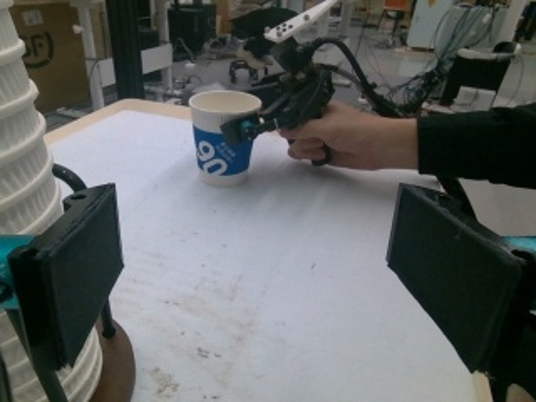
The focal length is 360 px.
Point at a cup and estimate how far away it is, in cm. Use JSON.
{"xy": [216, 159], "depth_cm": 39.9}
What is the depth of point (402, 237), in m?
0.099
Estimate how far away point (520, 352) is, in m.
0.067
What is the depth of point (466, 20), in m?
2.443
